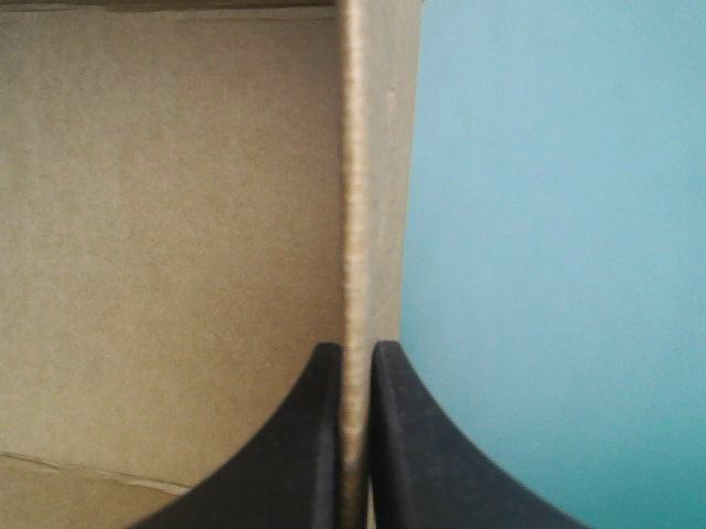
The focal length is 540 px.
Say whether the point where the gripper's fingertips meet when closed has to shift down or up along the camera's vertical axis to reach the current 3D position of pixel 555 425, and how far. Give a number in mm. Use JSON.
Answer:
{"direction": "down", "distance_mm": 75}

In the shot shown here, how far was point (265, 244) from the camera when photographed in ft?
0.66

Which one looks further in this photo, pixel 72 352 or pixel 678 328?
pixel 678 328

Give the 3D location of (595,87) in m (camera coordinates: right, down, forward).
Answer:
(0.145, -0.091, 0.329)

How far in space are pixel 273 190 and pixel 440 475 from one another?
141 mm

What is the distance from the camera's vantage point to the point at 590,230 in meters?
0.32

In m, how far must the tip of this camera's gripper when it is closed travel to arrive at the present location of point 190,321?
0.10

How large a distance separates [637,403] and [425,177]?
0.584 ft

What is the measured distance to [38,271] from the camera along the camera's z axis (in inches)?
8.39

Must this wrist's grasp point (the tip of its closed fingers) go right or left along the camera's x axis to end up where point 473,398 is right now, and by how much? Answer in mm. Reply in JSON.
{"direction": "right", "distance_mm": 69}

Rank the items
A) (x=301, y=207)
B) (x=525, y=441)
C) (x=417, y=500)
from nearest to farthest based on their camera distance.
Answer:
(x=417, y=500), (x=301, y=207), (x=525, y=441)

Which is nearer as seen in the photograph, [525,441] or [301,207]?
[301,207]

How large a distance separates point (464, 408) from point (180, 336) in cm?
18.1

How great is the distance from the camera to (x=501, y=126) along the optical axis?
0.33m

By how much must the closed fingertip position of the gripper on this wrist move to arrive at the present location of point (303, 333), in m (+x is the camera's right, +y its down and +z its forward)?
(-0.019, 0.003, 0.080)

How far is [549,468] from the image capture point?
31.3 centimetres

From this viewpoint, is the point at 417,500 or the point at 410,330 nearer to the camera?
the point at 417,500

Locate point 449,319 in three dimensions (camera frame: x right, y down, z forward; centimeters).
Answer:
(5.7, 4.7, 32.0)

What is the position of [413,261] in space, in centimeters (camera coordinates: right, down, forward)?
(3.6, 1.4, 32.3)

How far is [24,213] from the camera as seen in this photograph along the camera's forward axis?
0.698 feet

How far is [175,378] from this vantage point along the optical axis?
208 millimetres

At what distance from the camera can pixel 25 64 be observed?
0.21 metres

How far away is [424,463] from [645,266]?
0.971 ft

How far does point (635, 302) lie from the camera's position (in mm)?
320

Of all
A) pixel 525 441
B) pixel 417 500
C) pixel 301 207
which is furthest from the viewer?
pixel 525 441

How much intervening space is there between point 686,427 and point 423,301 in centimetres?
16.5
